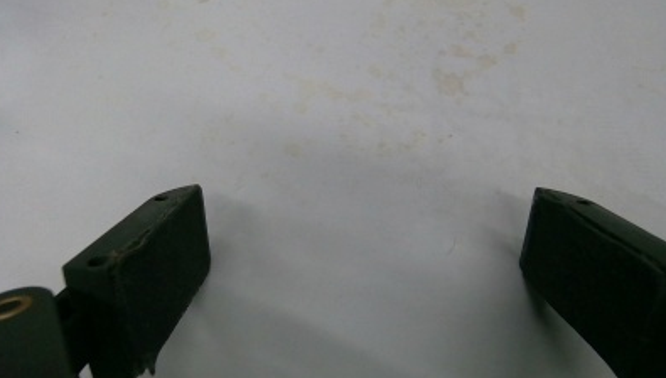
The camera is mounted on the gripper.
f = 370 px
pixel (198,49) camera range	5.2 inches
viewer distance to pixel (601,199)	4.2 inches
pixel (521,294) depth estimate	3.8 inches
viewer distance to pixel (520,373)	3.4 inches
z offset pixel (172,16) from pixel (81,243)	1.6 inches
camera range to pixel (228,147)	4.5 inches
